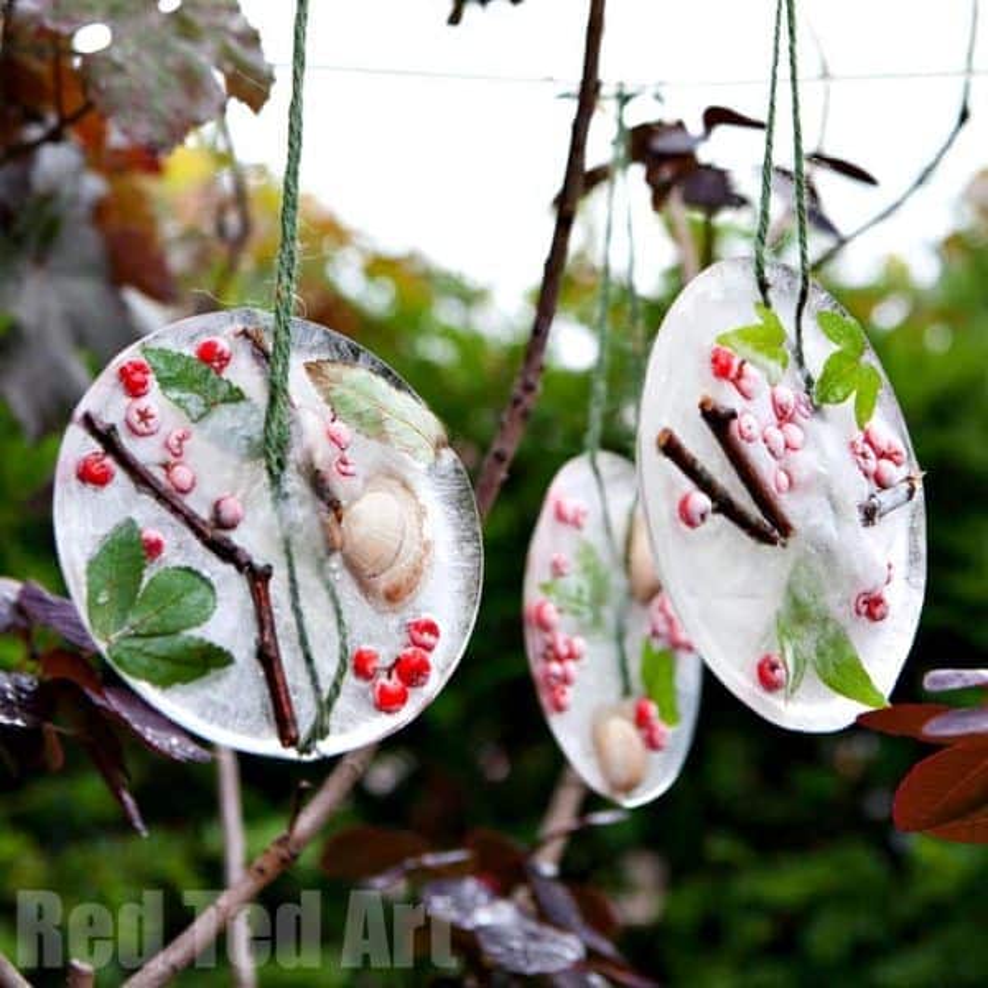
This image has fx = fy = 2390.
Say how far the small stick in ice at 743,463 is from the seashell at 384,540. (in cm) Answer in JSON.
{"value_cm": 9.4}

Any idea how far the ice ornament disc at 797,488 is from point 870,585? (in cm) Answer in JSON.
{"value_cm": 3.1}

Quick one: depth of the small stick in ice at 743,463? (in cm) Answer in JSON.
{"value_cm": 57.8}

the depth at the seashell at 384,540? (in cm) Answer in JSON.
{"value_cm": 54.4}

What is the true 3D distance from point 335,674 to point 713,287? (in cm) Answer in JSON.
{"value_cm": 13.4}

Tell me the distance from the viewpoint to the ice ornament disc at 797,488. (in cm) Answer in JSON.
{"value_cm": 58.6}

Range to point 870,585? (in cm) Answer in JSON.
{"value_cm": 59.3}

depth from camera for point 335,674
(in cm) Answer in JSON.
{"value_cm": 53.7}

